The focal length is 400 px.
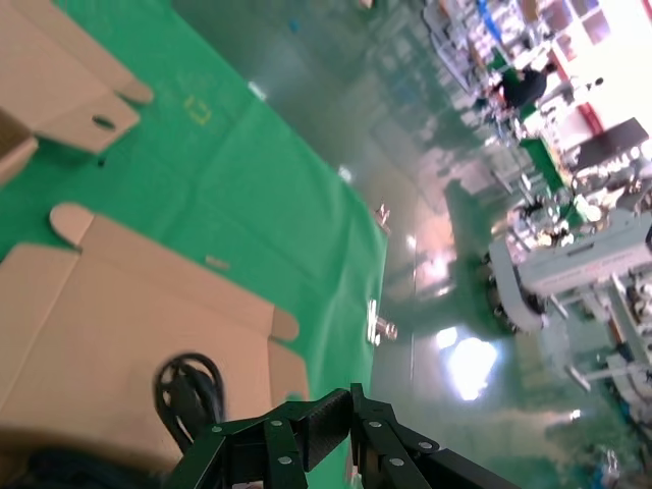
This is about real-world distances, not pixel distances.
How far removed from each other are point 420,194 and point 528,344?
69.33 inches

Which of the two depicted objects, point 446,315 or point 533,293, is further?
point 533,293

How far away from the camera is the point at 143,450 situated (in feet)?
1.146

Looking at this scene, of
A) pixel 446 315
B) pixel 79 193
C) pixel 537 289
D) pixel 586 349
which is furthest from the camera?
pixel 586 349

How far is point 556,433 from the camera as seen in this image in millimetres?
3270

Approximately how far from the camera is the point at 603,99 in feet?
20.857

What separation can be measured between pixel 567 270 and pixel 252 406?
309.6cm

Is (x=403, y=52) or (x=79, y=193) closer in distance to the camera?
(x=79, y=193)

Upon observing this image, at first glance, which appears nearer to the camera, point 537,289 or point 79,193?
point 79,193

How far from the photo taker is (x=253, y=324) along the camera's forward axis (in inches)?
19.70

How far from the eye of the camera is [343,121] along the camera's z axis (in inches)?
113.29

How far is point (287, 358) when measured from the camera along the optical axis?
51.7 cm

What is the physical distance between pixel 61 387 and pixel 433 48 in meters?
6.543

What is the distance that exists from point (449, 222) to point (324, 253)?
3094 mm

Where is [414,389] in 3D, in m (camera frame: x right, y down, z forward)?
(0.460, 0.764, 2.133)

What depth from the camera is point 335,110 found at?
9.383 ft

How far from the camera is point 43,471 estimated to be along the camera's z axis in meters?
0.295

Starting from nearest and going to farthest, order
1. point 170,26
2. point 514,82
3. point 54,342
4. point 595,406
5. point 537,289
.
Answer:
point 54,342 < point 170,26 < point 537,289 < point 595,406 < point 514,82

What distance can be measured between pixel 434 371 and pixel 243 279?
2086 millimetres

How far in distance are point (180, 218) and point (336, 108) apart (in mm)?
2598

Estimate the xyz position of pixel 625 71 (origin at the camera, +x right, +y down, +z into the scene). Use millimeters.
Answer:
(4535, -2680, 6030)

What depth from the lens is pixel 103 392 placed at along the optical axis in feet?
1.136

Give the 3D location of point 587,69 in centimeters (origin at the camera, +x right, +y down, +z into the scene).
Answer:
(408.8, -279.9, 622.6)
